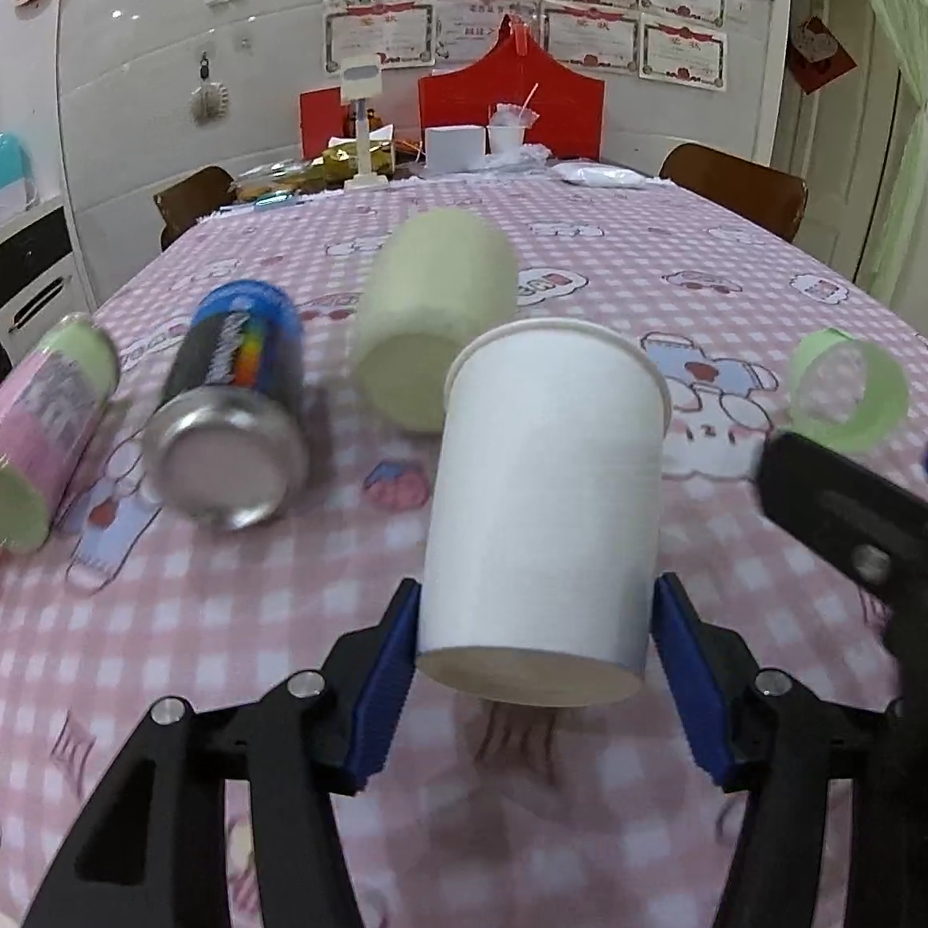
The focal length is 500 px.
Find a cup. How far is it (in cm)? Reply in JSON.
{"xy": [547, 488], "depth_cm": 10.2}
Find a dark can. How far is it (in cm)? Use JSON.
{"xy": [226, 451], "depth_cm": 13.9}
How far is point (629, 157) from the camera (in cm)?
118.0
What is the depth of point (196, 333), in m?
0.161
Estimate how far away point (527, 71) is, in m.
0.813
